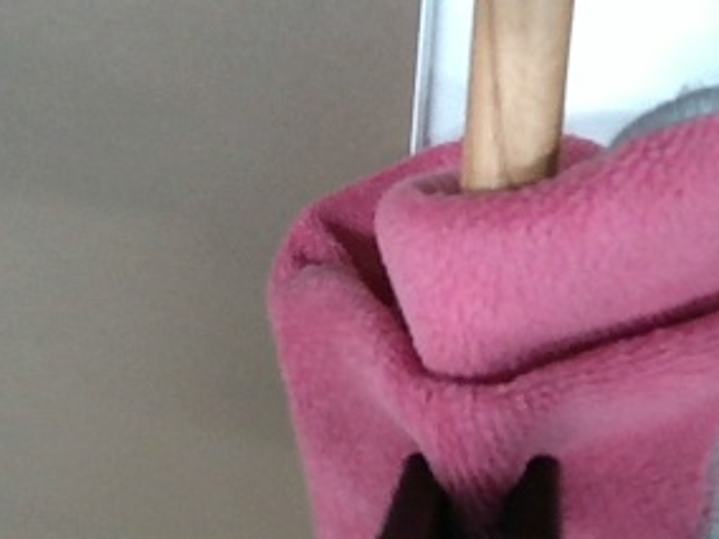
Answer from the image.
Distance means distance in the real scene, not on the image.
Query: Determine the distance from pixel <553, 6> to pixel <421, 110>. No need to be exact.
Result: around 141 millimetres
Query: If I'm looking through this camera, how far away is pixel <206, 3>? No need to be exact.
Result: around 279 millimetres
Query: depth of pixel <72, 520>
No need to be exact.
Result: around 364 millimetres
